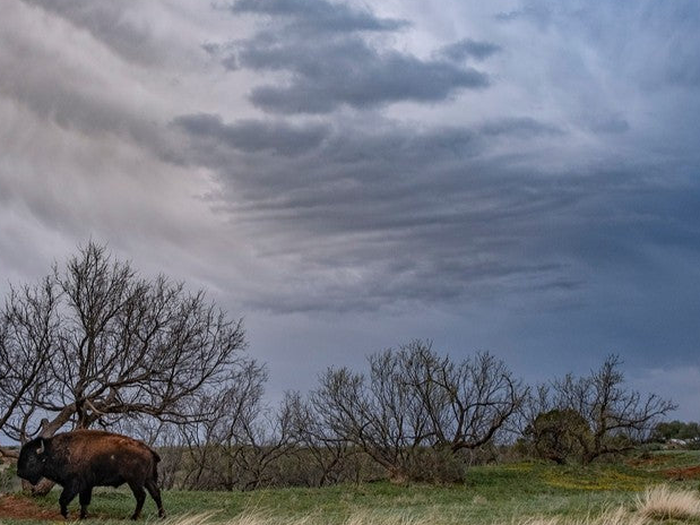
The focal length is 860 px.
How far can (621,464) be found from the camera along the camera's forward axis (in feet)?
116

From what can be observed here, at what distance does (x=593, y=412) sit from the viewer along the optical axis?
4141 centimetres

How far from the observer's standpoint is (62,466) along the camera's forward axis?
747 inches

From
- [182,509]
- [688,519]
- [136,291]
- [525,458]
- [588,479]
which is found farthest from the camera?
[525,458]

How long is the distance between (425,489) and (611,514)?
1077 cm

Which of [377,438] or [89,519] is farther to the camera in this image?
[377,438]

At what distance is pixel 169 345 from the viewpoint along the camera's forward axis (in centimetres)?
2441

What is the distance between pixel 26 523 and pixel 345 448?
20868mm

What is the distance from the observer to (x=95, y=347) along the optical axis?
24114 millimetres

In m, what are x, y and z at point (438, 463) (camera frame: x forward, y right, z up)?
(29.53, 3.01, -6.88)

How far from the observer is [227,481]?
125ft

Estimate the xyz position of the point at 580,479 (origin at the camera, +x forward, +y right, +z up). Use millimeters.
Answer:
(29611, 7899, -7434)

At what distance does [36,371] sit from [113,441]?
5.83 m

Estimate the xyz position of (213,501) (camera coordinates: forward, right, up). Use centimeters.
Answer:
(2298, -365, -639)

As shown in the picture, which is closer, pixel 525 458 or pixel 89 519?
pixel 89 519

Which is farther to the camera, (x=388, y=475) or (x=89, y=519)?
(x=388, y=475)

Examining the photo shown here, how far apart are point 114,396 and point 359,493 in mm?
7482

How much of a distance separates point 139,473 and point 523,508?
27.7 ft

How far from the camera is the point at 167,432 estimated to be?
34021 mm

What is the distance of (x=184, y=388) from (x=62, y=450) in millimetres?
5915

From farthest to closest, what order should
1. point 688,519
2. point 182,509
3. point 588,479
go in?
point 588,479
point 182,509
point 688,519

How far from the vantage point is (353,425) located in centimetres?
3300

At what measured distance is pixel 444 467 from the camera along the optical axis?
29270 mm
